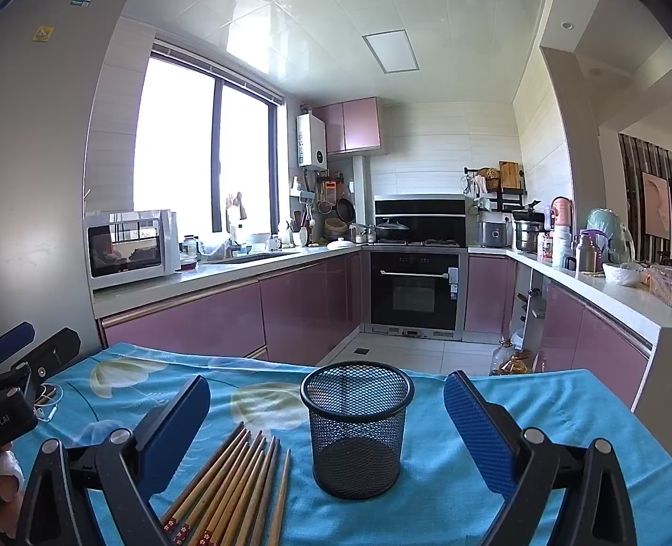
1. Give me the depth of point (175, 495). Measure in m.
Along the camera's viewing axis, point (175, 495) is 0.17m out.
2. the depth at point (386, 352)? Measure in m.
The z-distance from the camera to point (386, 352) is 2.18m.
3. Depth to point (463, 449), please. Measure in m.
Point (463, 449) sits 0.23m from the camera.
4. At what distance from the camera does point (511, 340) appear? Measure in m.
Point (511, 340) is at a depth of 1.67m.
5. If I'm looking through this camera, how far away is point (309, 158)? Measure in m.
The photo places point (309, 158) at a depth of 2.54m.
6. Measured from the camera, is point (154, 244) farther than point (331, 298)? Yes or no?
no
